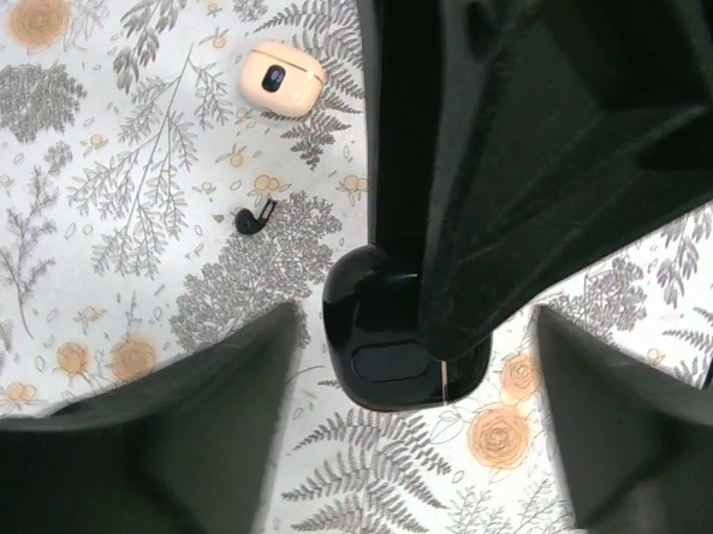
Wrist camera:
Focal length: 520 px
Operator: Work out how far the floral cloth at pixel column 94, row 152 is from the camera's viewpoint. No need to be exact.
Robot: 35 centimeters or so.
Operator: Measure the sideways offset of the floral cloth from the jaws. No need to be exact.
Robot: Just about 22 centimeters left.
